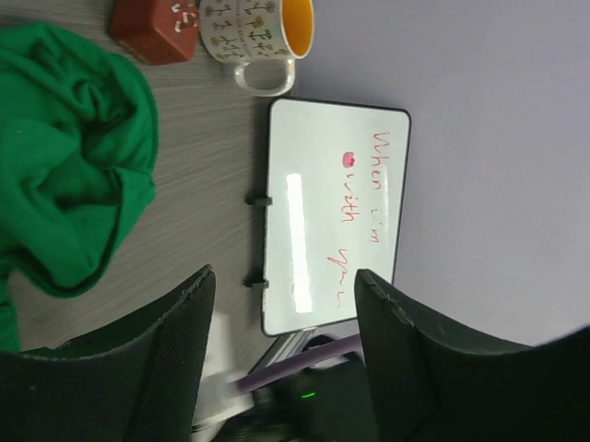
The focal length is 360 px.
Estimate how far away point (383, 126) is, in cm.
66.1
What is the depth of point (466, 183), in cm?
68.0
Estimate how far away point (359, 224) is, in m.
0.69
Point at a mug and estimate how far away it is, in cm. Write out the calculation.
Location: (244, 32)
Edge pixels: (206, 48), (310, 48)
Size in pixels = 310 - 206 = 104 px
Actual size ~ 12.7 cm
Distance = focal length * actual size / size in pixels = 360 * 12.7 / 104 = 44.0 cm
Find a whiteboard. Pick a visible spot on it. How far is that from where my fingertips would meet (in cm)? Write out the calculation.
Where the fingertips would meet: at (287, 267), depth ~ 14.9 cm
Whiteboard: at (336, 156), depth ~ 63.0 cm
Forward = object depth - fingertip depth = 63.0 - 14.9 = 48.1 cm
Right of the fingertips ~ 7.5 cm
Down from the fingertips ~ -13.5 cm
Straight-line distance = sqrt(forward**2 + right**2 + down**2) = sqrt(48.1**2 + 7.5**2 + (-13.5)**2) = 50.5 cm
